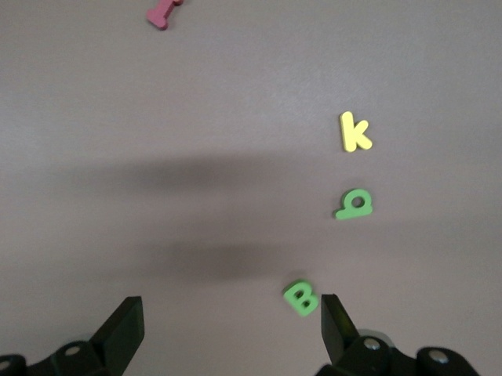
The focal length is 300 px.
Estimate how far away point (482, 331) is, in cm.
29.1
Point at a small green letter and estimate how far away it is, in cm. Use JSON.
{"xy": [299, 294], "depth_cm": 28.4}
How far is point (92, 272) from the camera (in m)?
0.28
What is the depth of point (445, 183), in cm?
26.6
